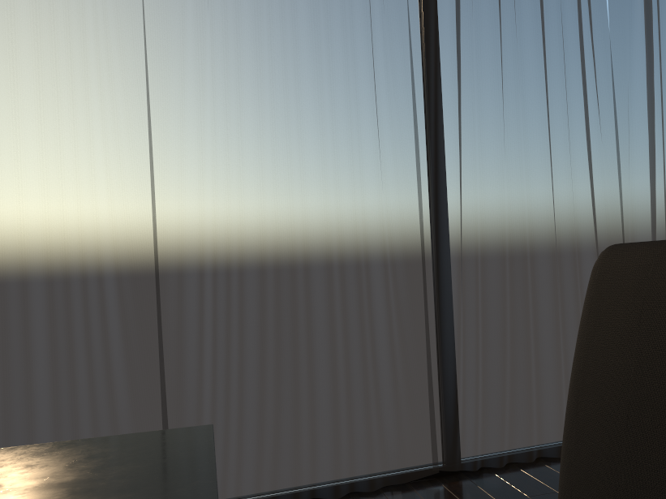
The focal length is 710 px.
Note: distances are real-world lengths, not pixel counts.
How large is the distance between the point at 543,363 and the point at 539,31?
158 centimetres

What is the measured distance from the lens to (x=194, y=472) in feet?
2.38

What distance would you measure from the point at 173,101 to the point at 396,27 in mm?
1007

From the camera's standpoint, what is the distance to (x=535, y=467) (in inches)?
124

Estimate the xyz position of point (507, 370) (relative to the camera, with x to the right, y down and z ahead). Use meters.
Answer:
(0.80, 0.56, 3.20)

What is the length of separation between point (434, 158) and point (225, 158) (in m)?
0.92

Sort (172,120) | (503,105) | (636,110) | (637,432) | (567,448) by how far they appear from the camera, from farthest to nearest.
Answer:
(636,110)
(503,105)
(172,120)
(567,448)
(637,432)

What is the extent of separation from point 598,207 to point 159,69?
2095mm

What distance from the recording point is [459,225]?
3.12 meters

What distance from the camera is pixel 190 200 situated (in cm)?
288

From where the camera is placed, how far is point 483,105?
327 centimetres

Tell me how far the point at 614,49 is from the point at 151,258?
7.95 feet

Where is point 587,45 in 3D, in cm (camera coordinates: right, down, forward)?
(125, -101, 340)

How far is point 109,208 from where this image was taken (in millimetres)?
2827

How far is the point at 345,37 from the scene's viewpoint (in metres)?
3.05

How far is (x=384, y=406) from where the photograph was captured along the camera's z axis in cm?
306

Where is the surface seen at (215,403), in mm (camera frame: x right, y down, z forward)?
(-454, 605, 2893)

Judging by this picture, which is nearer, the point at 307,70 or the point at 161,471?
the point at 161,471

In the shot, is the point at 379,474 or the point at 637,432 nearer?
the point at 637,432

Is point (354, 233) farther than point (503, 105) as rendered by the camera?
No

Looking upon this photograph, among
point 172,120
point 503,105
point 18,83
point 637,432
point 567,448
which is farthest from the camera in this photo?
point 503,105

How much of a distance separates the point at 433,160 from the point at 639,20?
138 cm

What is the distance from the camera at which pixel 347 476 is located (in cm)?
301
